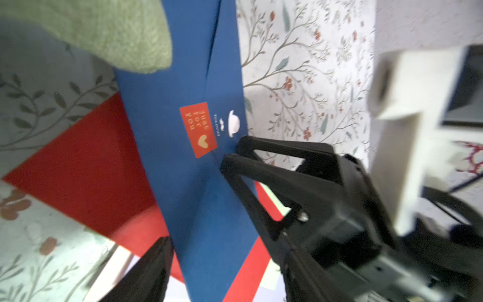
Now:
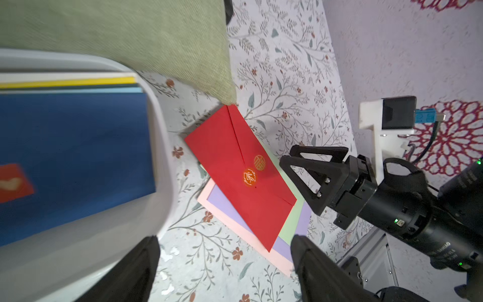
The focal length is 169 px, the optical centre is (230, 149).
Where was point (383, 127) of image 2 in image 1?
moved
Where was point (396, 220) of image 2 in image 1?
moved
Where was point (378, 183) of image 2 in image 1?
moved
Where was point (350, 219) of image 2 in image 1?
moved
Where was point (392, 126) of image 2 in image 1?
moved
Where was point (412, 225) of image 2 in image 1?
moved
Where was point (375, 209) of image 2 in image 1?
moved
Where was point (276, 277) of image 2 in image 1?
out of view
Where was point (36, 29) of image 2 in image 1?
out of view
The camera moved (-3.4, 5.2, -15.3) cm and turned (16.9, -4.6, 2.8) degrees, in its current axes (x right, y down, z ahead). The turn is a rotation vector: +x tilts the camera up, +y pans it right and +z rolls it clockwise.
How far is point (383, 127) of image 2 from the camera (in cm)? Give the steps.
In image 1: it moved, so can't triangulate
Estimated depth ≈ 17.6 cm
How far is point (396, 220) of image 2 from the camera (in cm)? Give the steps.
In image 1: it moved, so can't triangulate
Estimated depth ≈ 18.1 cm
